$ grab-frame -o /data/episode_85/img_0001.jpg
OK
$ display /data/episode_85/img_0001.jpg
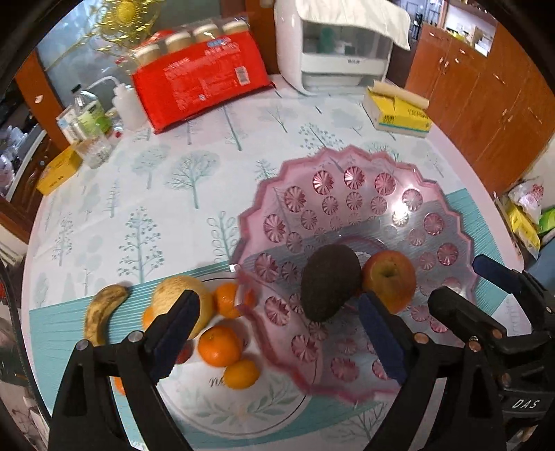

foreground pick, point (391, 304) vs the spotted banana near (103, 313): point (391, 304)
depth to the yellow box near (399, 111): 32 centimetres
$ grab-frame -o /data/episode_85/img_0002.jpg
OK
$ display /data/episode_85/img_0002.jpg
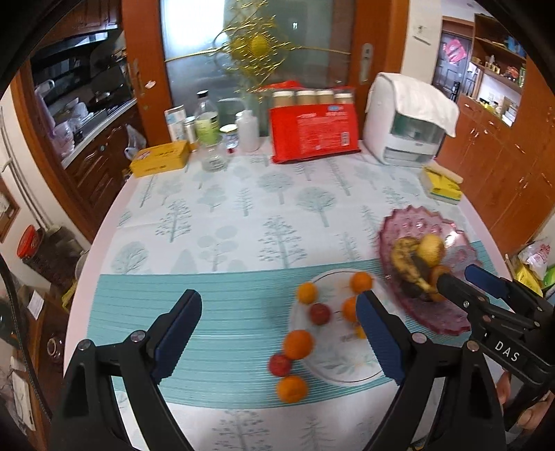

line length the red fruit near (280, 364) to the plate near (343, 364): 10 centimetres
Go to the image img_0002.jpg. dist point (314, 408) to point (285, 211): 39 centimetres
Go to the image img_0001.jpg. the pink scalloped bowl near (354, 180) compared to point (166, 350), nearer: point (166, 350)
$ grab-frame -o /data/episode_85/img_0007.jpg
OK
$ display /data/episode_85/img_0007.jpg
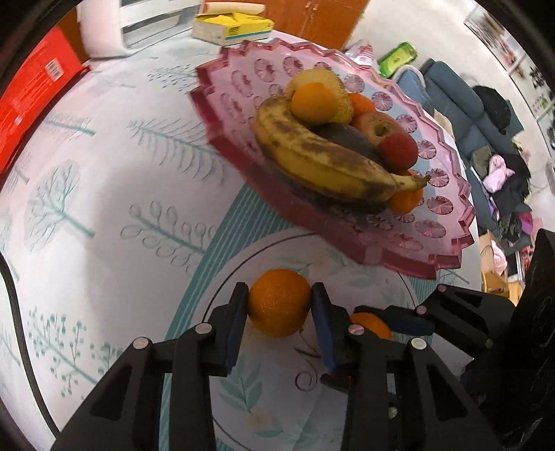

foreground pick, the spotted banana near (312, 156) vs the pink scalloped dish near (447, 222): the spotted banana
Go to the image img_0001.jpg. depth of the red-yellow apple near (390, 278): 18 centimetres
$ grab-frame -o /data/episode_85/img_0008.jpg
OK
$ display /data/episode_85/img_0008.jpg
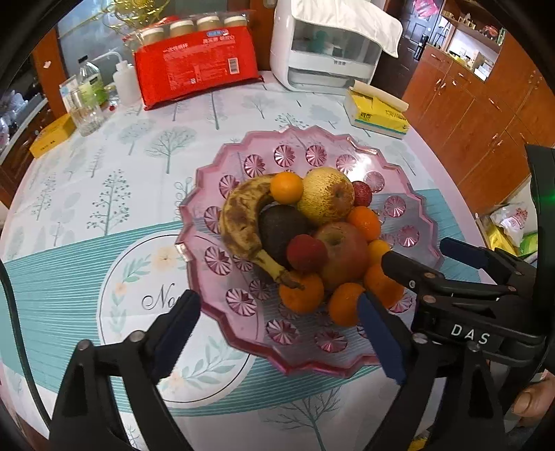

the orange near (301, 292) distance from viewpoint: 17 centimetres
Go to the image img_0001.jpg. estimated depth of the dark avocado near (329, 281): 18 centimetres
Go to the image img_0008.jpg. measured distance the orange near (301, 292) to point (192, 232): 11 centimetres
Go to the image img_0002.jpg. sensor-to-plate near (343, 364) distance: 27 centimetres
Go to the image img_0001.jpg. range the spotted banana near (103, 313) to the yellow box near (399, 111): 61 centimetres
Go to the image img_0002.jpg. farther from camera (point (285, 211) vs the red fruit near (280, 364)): point (285, 211)
